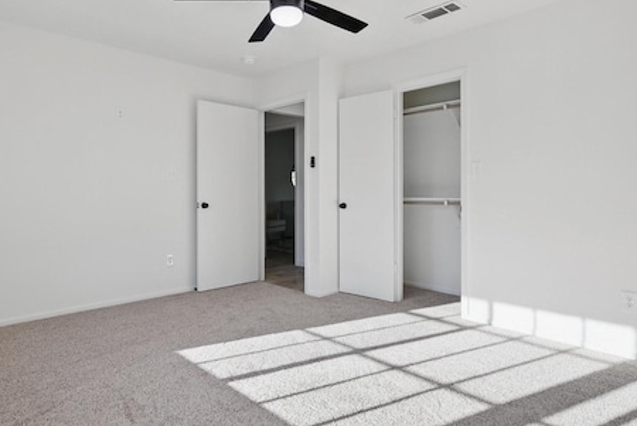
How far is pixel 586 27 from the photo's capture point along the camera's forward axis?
3.08 meters

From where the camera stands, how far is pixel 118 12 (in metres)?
3.02

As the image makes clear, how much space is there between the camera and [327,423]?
2001mm

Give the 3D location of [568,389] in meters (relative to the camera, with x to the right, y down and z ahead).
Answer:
(1.33, 0.95, 2.49)

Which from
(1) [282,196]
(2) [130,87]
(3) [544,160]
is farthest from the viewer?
(1) [282,196]

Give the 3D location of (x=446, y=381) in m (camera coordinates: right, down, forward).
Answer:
(0.70, 0.94, 2.51)

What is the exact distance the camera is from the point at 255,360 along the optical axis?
8.86ft

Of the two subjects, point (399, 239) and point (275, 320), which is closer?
point (275, 320)

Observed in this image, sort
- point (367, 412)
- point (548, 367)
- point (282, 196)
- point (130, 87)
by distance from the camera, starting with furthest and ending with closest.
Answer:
point (282, 196) > point (130, 87) > point (548, 367) > point (367, 412)

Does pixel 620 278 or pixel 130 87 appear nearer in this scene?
pixel 620 278

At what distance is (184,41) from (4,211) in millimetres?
2108

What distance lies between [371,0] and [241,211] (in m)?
2.70

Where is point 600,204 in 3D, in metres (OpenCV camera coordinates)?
(1.90, -0.07, 3.09)

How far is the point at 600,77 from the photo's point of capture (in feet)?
9.98

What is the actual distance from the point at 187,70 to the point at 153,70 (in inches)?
16.0

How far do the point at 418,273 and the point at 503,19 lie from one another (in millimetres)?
2698

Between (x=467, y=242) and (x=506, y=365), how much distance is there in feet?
3.87

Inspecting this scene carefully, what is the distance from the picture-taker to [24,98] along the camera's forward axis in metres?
3.23

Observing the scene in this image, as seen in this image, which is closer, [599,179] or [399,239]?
[599,179]

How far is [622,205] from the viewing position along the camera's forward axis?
3.00m

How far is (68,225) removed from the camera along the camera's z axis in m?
3.54

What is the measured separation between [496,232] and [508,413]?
169 cm

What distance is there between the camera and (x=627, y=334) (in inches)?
118
